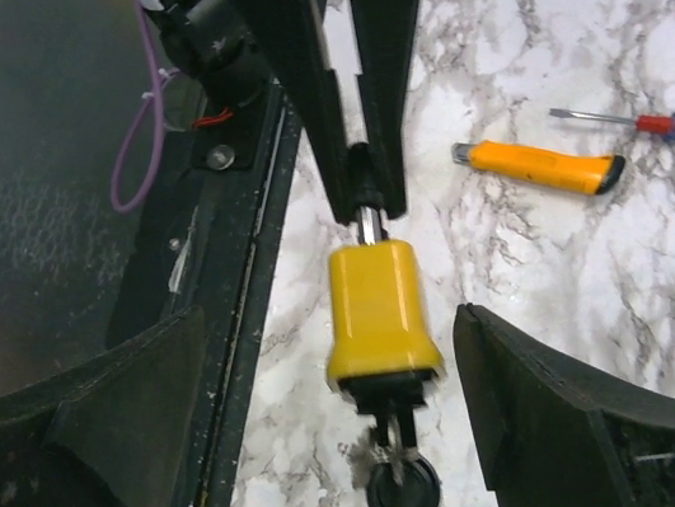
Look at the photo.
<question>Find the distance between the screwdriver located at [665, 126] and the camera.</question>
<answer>41.1 cm</answer>
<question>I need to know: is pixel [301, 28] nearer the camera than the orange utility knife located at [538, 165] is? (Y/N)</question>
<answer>Y</answer>
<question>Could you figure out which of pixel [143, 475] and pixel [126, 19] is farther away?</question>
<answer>pixel [126, 19]</answer>
